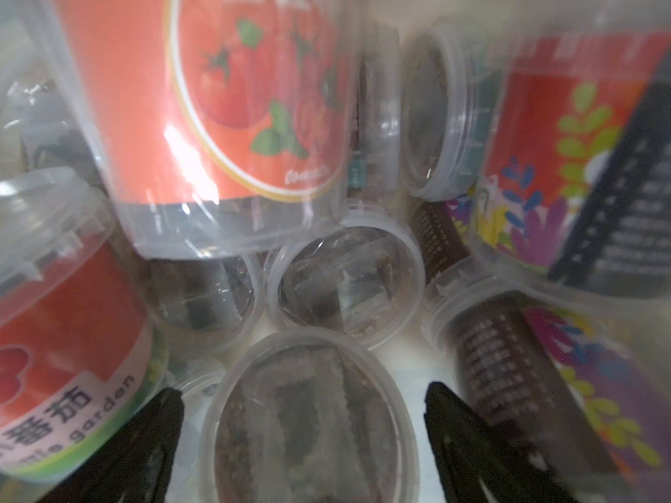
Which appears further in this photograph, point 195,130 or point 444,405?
point 444,405

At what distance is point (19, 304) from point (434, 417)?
11.9 cm

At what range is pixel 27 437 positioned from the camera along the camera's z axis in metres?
0.067

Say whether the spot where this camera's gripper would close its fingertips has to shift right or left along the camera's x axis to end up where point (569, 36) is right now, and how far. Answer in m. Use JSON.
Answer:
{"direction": "right", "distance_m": 0.060}

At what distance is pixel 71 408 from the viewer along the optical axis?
7.1 cm

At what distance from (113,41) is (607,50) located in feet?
0.307

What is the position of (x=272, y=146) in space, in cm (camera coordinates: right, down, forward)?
(-1.4, -2.1, 6.0)

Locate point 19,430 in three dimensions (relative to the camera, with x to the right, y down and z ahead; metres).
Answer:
(-0.081, 0.043, 0.065)

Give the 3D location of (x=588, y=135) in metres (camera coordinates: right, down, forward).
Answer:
(0.052, -0.023, 0.064)

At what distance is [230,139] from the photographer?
0.184 feet

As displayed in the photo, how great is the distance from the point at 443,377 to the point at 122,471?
0.125 meters

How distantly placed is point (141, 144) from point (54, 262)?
4.1cm

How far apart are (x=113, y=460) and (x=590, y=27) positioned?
0.135 metres

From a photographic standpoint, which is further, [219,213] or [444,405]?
[444,405]

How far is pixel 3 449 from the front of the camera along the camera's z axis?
0.065 meters

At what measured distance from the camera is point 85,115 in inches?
2.15

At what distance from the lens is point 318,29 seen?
57mm

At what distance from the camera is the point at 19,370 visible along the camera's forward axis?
62 millimetres

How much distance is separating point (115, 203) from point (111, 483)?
0.061 meters

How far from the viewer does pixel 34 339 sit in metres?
0.063

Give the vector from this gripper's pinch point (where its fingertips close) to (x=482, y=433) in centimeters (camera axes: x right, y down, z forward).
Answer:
(4.6, -0.6, -2.0)

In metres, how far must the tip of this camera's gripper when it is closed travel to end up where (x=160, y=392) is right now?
0.047

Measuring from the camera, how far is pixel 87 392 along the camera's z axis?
0.241 feet

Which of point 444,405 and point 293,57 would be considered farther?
point 444,405
